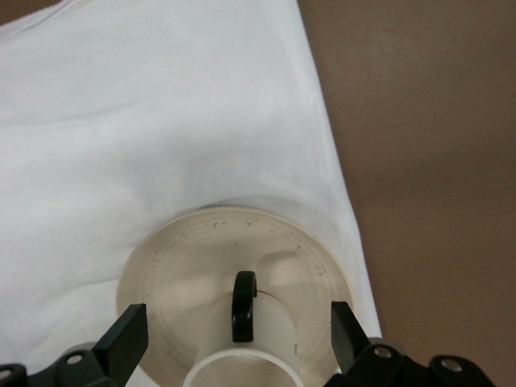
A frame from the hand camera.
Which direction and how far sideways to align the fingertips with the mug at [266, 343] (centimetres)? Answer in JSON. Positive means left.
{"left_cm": -1.6}

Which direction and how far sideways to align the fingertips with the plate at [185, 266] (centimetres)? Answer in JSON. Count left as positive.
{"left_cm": 6.0}

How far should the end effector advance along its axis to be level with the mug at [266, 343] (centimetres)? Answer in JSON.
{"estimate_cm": 6.6}

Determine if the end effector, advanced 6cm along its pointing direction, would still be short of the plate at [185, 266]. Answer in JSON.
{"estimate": true}

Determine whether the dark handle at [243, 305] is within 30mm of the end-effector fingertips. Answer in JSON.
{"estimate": false}

